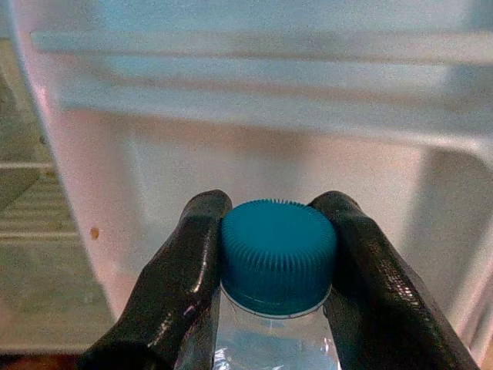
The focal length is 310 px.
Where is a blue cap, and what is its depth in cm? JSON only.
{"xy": [278, 250], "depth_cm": 6.9}
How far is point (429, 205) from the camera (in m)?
0.232
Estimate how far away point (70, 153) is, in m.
0.287
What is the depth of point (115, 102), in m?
0.250
